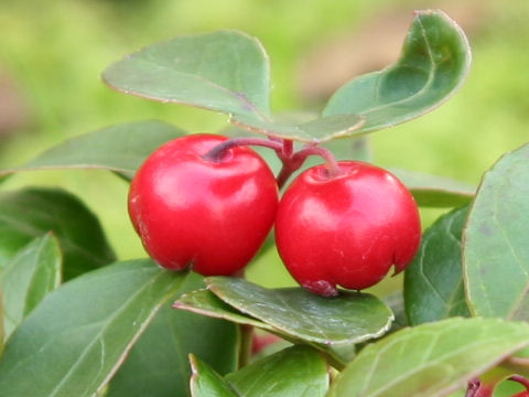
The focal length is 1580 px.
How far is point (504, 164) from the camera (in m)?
0.109
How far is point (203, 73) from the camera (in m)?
0.114
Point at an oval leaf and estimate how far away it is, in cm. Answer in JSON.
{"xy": [308, 310], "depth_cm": 10.4}
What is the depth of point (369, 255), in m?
0.103
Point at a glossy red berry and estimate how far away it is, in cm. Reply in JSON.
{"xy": [203, 205], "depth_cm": 10.5}
